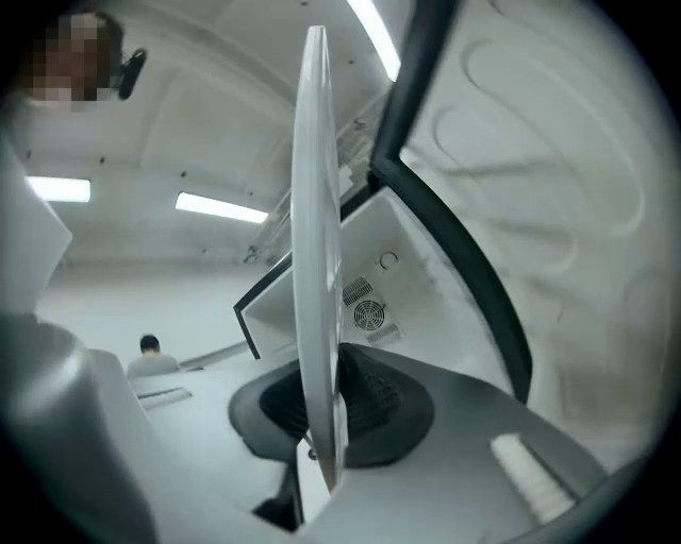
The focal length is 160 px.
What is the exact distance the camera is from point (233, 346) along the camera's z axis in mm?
2142

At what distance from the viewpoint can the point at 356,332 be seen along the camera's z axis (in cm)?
42.5

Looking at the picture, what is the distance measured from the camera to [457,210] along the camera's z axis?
11.8 cm

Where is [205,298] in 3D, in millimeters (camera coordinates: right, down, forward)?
(-2213, 478, 2188)

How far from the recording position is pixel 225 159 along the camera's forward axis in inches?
61.94

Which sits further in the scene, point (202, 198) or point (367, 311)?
point (202, 198)

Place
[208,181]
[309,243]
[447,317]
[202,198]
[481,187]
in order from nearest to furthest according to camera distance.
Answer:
[309,243] → [481,187] → [447,317] → [202,198] → [208,181]

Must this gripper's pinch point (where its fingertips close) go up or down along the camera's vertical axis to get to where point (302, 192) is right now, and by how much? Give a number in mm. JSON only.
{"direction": "up", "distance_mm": 80}

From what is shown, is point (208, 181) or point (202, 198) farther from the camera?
point (208, 181)

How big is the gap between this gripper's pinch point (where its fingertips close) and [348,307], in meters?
0.34

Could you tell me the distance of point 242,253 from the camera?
9.912 feet

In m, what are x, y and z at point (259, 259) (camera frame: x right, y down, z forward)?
(-1.834, -0.216, 3.429)

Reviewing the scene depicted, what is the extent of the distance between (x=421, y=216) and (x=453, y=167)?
0.07 metres

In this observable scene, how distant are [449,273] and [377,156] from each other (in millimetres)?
166

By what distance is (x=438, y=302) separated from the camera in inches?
13.72

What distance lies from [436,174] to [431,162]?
13mm

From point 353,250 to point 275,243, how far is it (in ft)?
11.19

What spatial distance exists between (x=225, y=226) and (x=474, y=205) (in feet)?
10.33

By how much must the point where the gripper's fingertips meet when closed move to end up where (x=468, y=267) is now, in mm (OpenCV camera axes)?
(134, -55, 27)

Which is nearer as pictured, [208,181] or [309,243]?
[309,243]

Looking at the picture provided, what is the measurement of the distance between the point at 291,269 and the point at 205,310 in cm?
281.7

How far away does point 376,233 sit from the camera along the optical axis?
1.040 feet

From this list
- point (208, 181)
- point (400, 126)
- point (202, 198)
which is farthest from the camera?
point (208, 181)

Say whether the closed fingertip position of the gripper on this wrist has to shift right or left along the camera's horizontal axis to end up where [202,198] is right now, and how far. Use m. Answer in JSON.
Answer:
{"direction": "left", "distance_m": 1.440}

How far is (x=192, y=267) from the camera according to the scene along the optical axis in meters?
2.23

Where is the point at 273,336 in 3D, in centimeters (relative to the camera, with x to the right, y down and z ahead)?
(-15.3, 15.7, 34.4)

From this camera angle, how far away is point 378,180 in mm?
209
